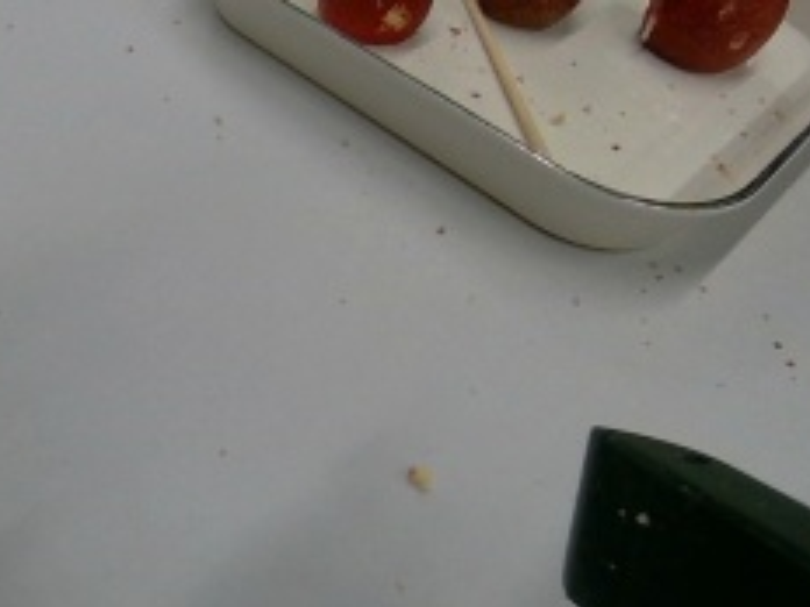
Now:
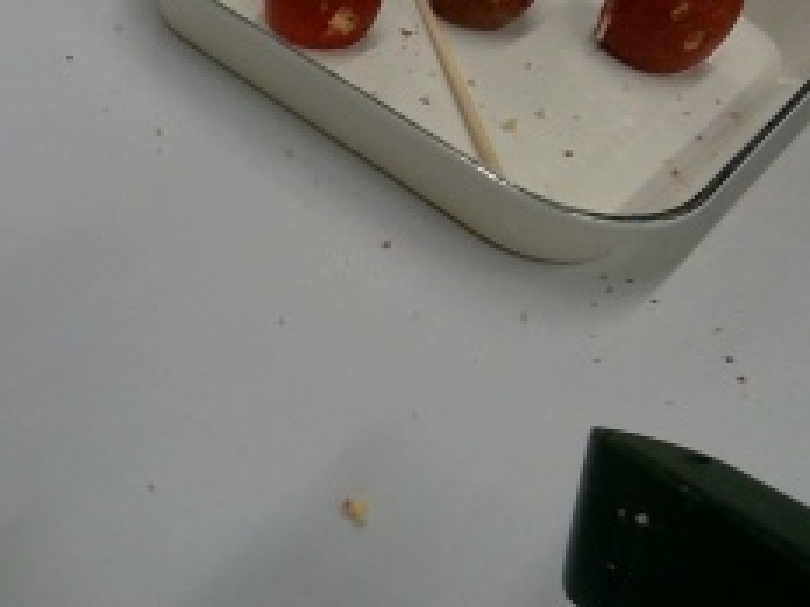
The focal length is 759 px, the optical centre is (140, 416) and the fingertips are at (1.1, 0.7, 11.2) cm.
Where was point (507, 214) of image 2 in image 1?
[560, 203]
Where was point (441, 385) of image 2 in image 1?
[496, 365]
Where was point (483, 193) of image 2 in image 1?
[536, 181]
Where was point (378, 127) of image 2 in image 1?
[431, 118]
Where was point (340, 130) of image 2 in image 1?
[394, 121]
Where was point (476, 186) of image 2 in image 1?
[529, 174]
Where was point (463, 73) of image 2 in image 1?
[512, 70]
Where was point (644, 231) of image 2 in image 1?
[693, 221]
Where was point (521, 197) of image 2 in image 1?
[575, 183]
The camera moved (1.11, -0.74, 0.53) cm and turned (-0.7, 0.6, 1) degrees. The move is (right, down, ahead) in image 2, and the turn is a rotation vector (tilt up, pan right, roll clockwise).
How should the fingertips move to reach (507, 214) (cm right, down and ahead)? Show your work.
Same point in image 1: (560, 203)
Lens distortion: small
Corrected for the turn = (560, 203) rotated by (0.7, -0.6, -1) degrees = (547, 187)
Disparity in x = 547 − 507 = 40 px
Pixels from centre = 547 − 140 = 407 px
Depth = (focal length × move right − pixels from centre × move ahead) ÷ disparity = (759 × 1.11 − 407 × 0.53) ÷ 40 = (842.49 − 215.71) ÷ 40 = 626.78 ÷ 40 = 15.7 cm
Right of the camera = (x − centre x) × depth ÷ focal length = (507 − 140) × 15.7 ÷ 759 = 7.6 cm
Down from the camera = (y − centre y) × depth ÷ focal length = (214 − 416) × 15.7 ÷ 759 = -4.2 cm
Offset = (right, down, depth) − fingertips = (7.6, -4.2, 15.7) − (1.1, 0.7, 11.2) = (6.5, -4.9, 4.5) cm
Between the fingers? no
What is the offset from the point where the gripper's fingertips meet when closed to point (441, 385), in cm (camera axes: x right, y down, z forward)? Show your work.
Same point in image 1: (496, 365)
Lens distortion: small
Corrected for the turn = (496, 365) rotated by (0.7, -0.6, -1) degrees = (486, 350)
Disparity in x = 486 − 441 = 45 px
Pixels from centre = 486 − 140 = 346 px
Depth = (focal length × move right − pixels from centre × move ahead) ÷ disparity = (759 × 1.11 − 346 × 0.53) ÷ 45 = (842.49 − 183.38) ÷ 45 = 659.11 ÷ 45 = 14.6 cm
Right of the camera = (x − centre x) × depth ÷ focal length = (441 − 140) × 14.6 ÷ 759 = 5.8 cm
Down from the camera = (y − centre y) × depth ÷ focal length = (385 − 416) × 14.6 ÷ 759 = -0.6 cm
Offset = (right, down, depth) − fingertips = (5.8, -0.6, 14.6) − (1.1, 0.7, 11.2) = (4.7, -1.3, 3.4) cm
Between the fingers? no
